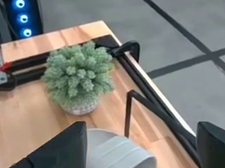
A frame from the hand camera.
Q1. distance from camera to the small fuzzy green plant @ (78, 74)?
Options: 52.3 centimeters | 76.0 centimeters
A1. 52.3 centimeters

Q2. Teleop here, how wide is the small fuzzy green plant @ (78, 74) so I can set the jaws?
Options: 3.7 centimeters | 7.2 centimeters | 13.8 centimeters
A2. 13.8 centimeters

